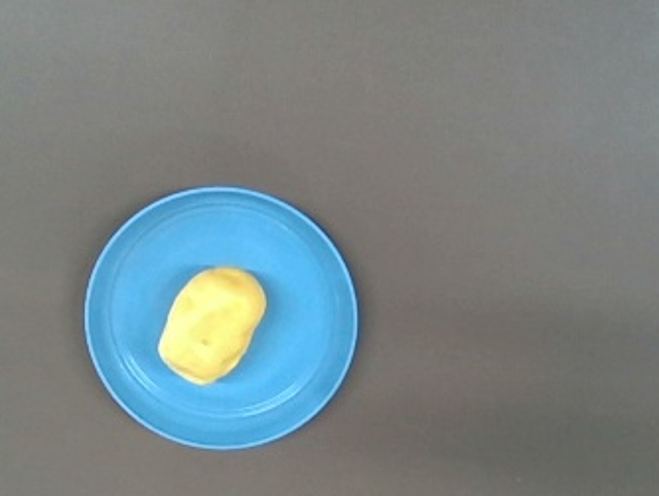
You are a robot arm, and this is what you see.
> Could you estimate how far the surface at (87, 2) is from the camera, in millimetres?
529
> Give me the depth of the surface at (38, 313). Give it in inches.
22.3
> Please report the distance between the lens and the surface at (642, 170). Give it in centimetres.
57.4
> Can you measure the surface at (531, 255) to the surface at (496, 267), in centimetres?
2.7
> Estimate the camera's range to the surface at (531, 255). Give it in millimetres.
580
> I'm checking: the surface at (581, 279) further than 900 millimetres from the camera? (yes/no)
no
